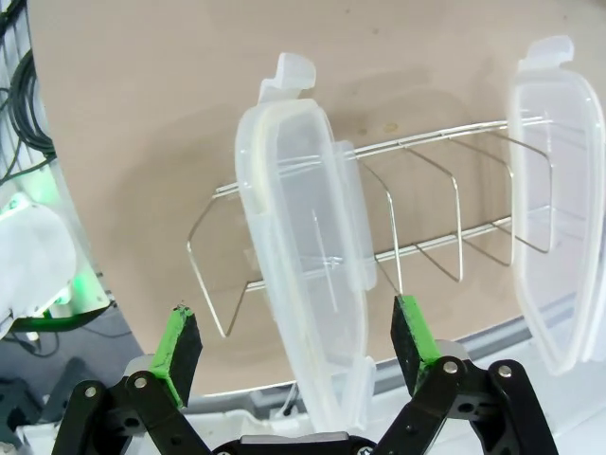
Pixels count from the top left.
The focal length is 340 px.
- I'm trying to tell which is farther from the camera, pixel 175,107 or pixel 537,258.
- Pixel 537,258 sits farther back.
- distance pixel 247,282 and pixel 88,152
- I get 18.5 centimetres.
- distance from pixel 75,351 to pixel 515,268?
- 188.2 centimetres or so.
